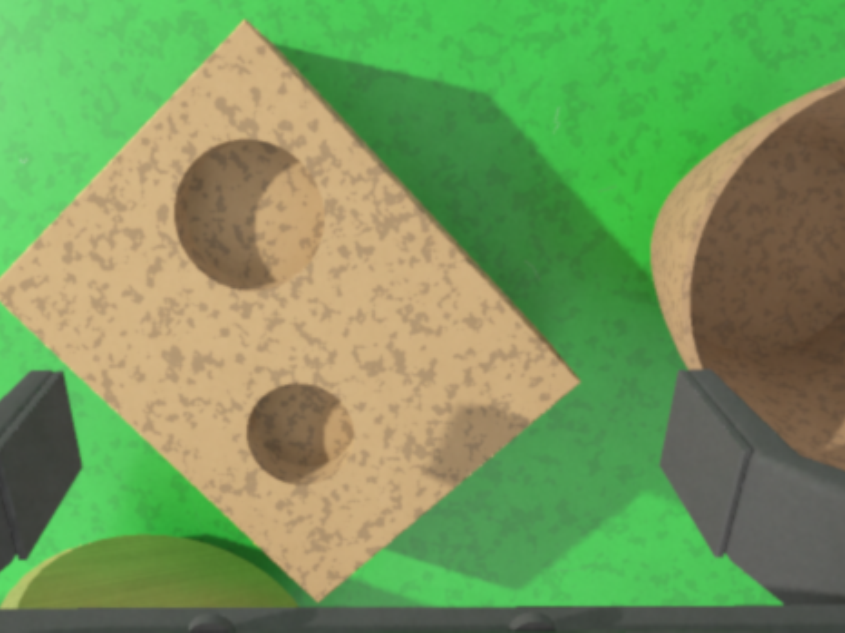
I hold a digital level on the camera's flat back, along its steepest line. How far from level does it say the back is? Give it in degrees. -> 13°
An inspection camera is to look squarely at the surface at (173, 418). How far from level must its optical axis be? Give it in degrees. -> 90°
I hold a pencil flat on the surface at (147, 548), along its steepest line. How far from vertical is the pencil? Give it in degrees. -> 0°
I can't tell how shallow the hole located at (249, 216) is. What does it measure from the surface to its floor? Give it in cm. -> 1 cm
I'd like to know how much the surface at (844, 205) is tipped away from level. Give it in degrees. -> 0°
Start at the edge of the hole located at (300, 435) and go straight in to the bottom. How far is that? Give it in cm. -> 1 cm
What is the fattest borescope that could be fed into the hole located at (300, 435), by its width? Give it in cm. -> 3 cm
